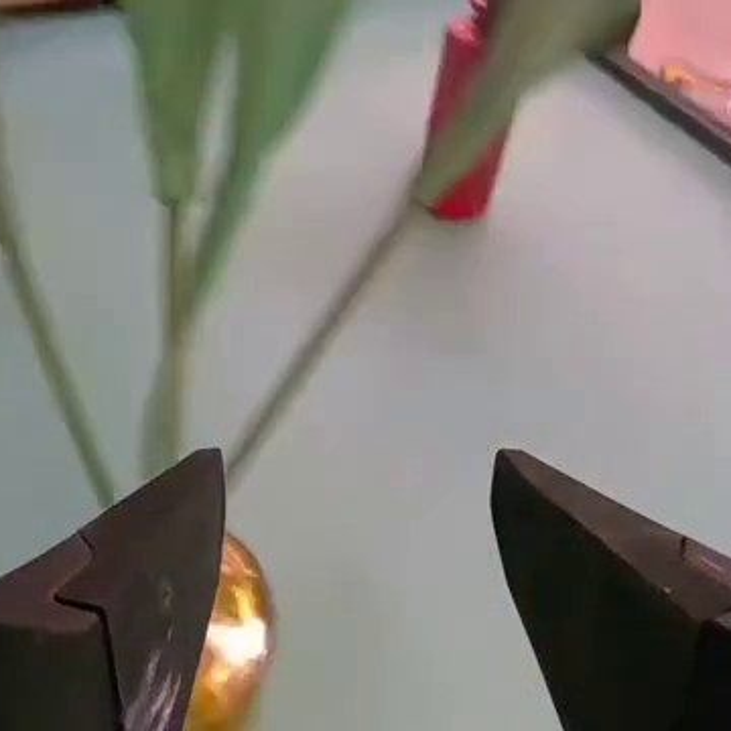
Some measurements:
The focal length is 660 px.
forward gap from the jaw tips along the approach axis to the thin stem near column 70, row 403 - 214 millimetres
the yellow vase near column 248, row 662 L/R of the jaws - left
gripper approach distance the yellow vase near column 248, row 662 - 51 millimetres
the thin stem near column 70, row 403 horizontal offset from tool tip - left by 132 millimetres
